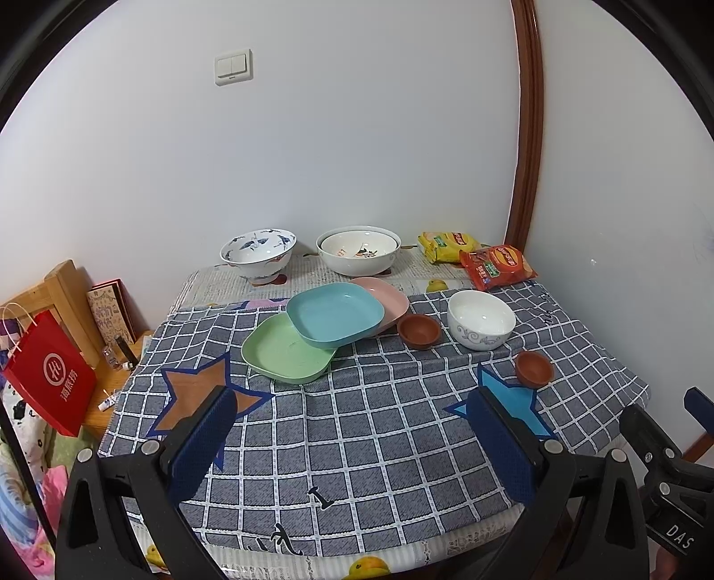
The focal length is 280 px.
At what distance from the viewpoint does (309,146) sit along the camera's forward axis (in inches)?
22.53

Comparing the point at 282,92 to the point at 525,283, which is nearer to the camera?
the point at 282,92

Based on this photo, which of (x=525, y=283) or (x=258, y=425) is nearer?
(x=258, y=425)

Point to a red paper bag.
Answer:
(47, 370)

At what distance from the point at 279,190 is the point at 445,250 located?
440 mm

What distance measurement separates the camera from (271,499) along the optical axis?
0.806 ft

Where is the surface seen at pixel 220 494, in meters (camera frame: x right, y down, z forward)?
(-0.155, 0.216, 0.241)

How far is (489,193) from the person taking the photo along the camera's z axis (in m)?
0.711

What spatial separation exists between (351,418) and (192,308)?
1.383 feet

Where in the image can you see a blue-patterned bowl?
(258, 254)

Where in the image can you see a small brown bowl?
[418, 329]

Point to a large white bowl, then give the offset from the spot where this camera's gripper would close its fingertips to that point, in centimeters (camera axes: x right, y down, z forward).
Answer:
(358, 250), offset (1.4, -18.9, 56.6)

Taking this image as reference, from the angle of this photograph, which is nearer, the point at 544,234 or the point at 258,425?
the point at 258,425

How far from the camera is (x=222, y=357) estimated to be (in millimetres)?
409

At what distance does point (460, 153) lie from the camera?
0.629 m

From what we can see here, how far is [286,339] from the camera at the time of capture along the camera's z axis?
0.449m

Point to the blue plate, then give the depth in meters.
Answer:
(334, 314), 0.461 meters

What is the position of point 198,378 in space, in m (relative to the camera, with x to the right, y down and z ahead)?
(-0.231, 0.101, 0.358)

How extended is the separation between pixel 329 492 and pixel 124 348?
2.304 ft

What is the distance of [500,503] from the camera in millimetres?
225

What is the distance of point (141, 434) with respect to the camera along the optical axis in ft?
0.902

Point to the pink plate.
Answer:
(385, 297)

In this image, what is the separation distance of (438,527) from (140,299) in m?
0.951
